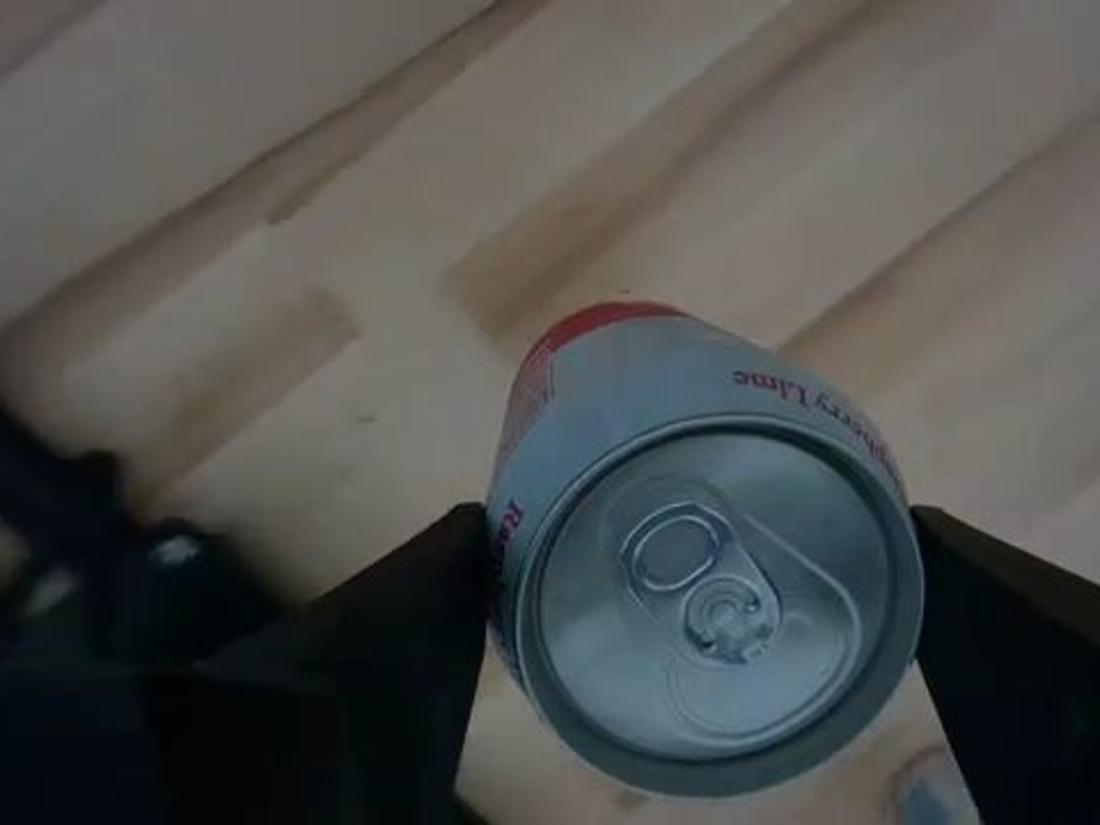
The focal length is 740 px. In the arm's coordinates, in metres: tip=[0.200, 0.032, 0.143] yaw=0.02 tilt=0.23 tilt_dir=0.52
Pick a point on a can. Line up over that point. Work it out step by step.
Can: pixel (704, 530)
Going straight down, the gripper lands at: (703, 548)
Gap right in the picture ≈ -0.005 m
Gap up in the picture ≈ 0.009 m
Picture right, in the arm's axes = (cos(yaw), sin(yaw)) = (cos(0.02), sin(0.02)) = (1.000, 0.020)
Picture up, in the arm's axes = (-sin(yaw), cos(yaw)) = (-0.020, 1.000)
Move = gap right × picture right + gap up × picture up = -0.005 × (1.000, 0.020) + 0.009 × (-0.020, 1.000) = (-0.005, 0.009) m
Target = tip + move = (0.200, 0.032) + (-0.005, 0.009) = (0.195, 0.041) m
Length of the move = √((-0.005)² + 0.009²) = 0.010 m
Already lined up (within 0.02 m)? 0.010 < 0.02, so yes
